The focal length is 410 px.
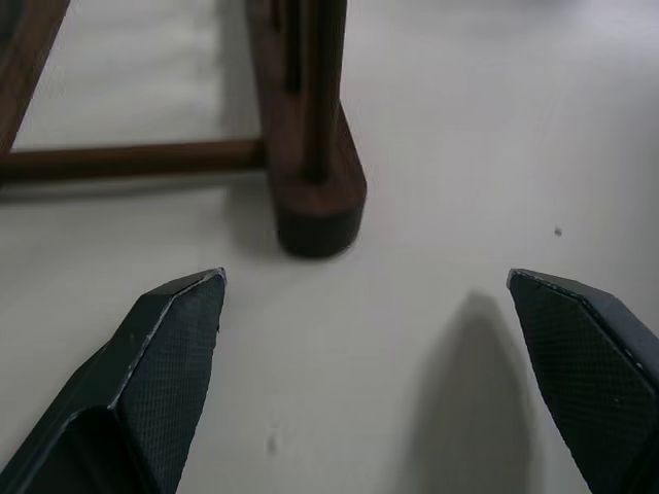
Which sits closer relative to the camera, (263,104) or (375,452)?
(375,452)

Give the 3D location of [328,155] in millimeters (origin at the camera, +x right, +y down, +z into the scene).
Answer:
(0, -23, 103)

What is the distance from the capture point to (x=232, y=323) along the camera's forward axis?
0.10 metres

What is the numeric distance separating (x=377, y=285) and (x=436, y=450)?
4.2cm

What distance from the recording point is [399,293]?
0.362 feet

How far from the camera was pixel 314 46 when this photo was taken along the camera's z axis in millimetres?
76

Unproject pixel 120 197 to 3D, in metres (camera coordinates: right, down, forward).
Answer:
(-0.062, -0.015, 0.120)

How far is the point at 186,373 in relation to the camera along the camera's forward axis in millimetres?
77

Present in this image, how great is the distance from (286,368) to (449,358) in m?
0.04

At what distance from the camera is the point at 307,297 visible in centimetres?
10.7

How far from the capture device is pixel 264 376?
94 millimetres

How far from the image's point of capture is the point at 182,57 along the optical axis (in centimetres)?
16.6

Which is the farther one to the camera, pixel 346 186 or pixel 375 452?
pixel 346 186

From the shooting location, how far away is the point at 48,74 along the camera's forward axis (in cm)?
15.4

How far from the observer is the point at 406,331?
104 mm

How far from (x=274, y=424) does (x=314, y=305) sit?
0.101ft

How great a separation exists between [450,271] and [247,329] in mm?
58

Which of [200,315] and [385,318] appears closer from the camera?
[200,315]

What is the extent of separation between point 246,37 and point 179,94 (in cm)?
4.6

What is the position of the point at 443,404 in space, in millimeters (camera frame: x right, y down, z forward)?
(26, 36, 95)
